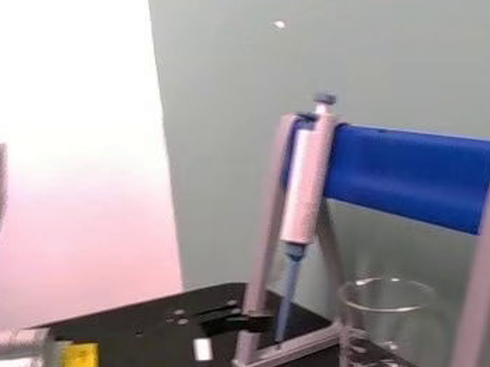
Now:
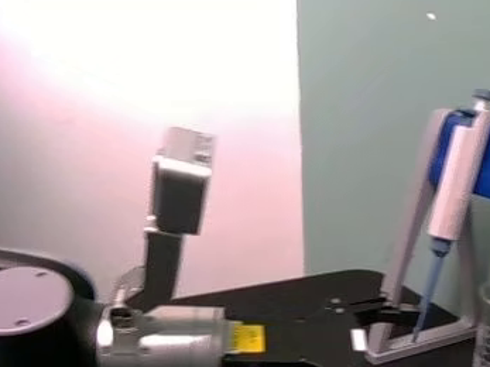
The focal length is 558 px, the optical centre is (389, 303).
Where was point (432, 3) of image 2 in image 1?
[280, 8]
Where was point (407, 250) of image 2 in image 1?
[267, 257]
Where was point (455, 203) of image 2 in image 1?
[304, 207]
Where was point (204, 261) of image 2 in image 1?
[69, 285]
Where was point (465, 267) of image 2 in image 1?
[331, 271]
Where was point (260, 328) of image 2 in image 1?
[92, 346]
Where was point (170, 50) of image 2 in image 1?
[7, 60]
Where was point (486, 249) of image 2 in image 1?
[353, 251]
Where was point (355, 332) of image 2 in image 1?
[199, 342]
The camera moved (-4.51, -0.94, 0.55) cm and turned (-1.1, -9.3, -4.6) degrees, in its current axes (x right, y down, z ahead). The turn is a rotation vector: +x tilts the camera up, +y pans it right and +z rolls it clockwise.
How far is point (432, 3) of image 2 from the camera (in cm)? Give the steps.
Same point in image 1: (280, 8)
Lens distortion: small
Without the rotation = (280, 8) rotated by (1.1, 9.3, 4.6) degrees = (395, -5)
Shift in x = 395 − 432 = -37 px
Pixels from centre = 395 − 389 = 6 px
Depth = (focal length × move right − pixels from centre × move ahead) / shift = (558 × (-4.51) − 6 × 0.55) / (-37) = (-2516.58 − 3.3) / (-37) = -2519.88 / (-37) = 68.1 cm
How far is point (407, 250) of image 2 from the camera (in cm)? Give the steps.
Same point in image 1: (267, 257)
Lens distortion: small
Without the rotation = (267, 257) rotated by (1.1, 9.3, 4.6) degrees = (364, 241)
Shift in x = 364 − 407 = -43 px
Pixels from centre = 364 − 389 = -25 px
Depth = (focal length × move right − pixels from centre × move ahead) / shift = (558 × (-4.51) − (-25) × 0.55) / (-43) = (-2516.58 − (-13.75)) / (-43) = -2502.83 / (-43) = 58.2 cm
